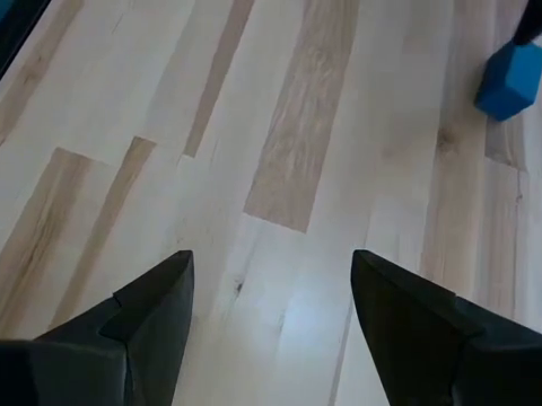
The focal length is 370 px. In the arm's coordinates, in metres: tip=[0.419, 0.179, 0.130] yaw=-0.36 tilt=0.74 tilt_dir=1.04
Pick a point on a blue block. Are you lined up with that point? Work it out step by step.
Blue block: at (514, 69)
Spot straight below the gripper: (222, 308)
Gap right in the image: about 0.229 m
Gap up in the image: about 0.188 m
Image right, in the arm's axes = (cos(yaw), sin(yaw)) = (cos(-0.36), sin(-0.36)) = (0.936, -0.352)
Image up, in the arm's axes = (-sin(yaw), cos(yaw)) = (0.352, 0.936)
Move = gap right * image right + gap up * image up = 0.229 * (0.936, -0.352) + 0.188 * (0.352, 0.936) = (0.281, 0.095) m
New position = tip + move = (0.419, 0.179) + (0.281, 0.095) = (0.700, 0.274) m
Distance to move = sqrt(0.281^2 + 0.095^2) = 0.297 m
Lined up (within 0.02 m)? 0.297 >= 0.02, so no
